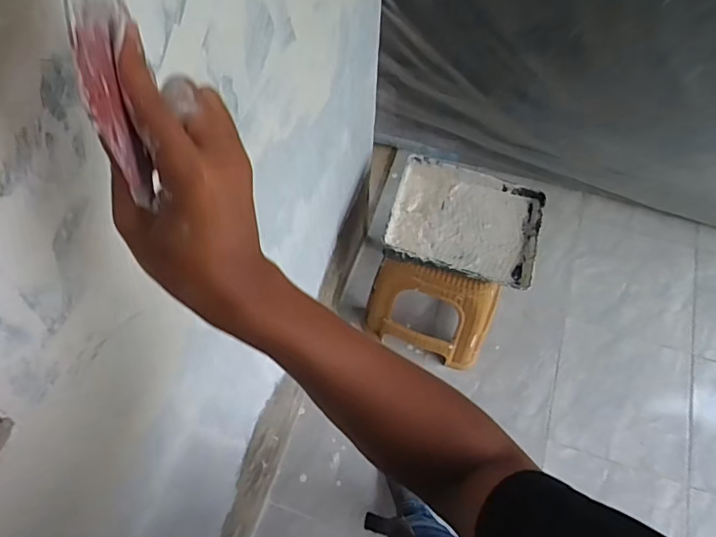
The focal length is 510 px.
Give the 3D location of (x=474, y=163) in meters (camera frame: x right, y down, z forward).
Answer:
(0.404, -0.364, 1.755)

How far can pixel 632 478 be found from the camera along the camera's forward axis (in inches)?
55.35

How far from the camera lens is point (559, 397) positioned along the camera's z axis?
1520 mm

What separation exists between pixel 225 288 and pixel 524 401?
141.6 centimetres

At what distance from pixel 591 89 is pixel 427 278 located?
2.004 ft

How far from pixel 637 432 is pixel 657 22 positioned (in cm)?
109.3

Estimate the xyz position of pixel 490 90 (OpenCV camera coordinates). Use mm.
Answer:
(358, -482, 1370)

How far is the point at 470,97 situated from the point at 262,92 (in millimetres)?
1003

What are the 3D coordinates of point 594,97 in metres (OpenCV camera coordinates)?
(0.588, -0.427, 1.263)

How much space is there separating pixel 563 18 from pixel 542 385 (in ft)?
3.297

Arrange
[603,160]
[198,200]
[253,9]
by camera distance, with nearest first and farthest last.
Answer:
[198,200]
[253,9]
[603,160]

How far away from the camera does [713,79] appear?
105.0cm

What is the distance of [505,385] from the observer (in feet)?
5.069

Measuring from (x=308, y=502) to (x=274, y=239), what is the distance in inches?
34.68

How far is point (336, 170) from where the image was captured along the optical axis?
3.418 feet

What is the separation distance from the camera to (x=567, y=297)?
1649 mm

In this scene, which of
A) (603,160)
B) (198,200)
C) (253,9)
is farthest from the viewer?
(603,160)

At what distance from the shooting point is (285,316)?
1.042 feet

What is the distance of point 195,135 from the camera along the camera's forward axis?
262 mm

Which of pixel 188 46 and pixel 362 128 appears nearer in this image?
pixel 188 46

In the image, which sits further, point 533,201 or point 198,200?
point 533,201

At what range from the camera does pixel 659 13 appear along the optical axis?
3.172 feet

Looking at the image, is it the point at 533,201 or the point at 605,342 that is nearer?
the point at 533,201
